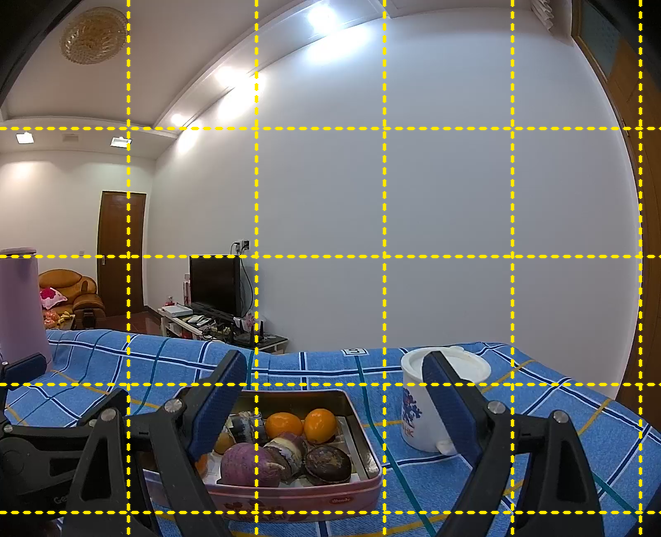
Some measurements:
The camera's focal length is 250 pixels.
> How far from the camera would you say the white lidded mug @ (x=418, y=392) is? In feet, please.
It's about 0.7 feet away.
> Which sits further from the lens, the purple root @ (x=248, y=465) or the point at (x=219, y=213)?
The point at (x=219, y=213), by depth.
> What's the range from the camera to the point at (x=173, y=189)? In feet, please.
About 9.1 feet from the camera.
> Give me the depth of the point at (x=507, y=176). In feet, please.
About 2.8 feet from the camera.
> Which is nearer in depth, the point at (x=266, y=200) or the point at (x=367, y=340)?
The point at (x=367, y=340) is closer.
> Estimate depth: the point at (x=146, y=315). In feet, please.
11.0 feet or so.
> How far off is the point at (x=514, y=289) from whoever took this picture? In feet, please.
I'd estimate 2.9 feet.
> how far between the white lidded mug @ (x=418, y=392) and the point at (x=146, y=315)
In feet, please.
About 14.7 feet.
